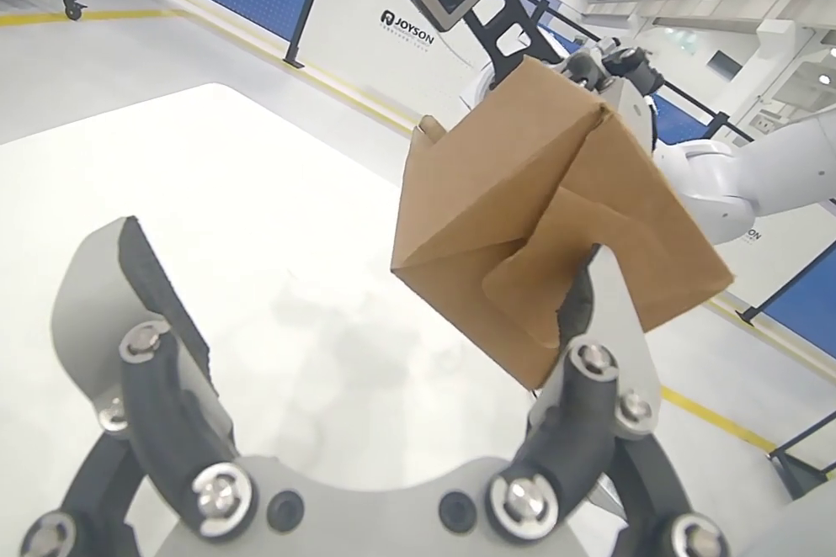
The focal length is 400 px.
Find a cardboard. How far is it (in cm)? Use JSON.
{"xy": [508, 198], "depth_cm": 11.9}
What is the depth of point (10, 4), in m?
1.817
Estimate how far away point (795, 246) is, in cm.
291.6
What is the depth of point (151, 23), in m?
2.455
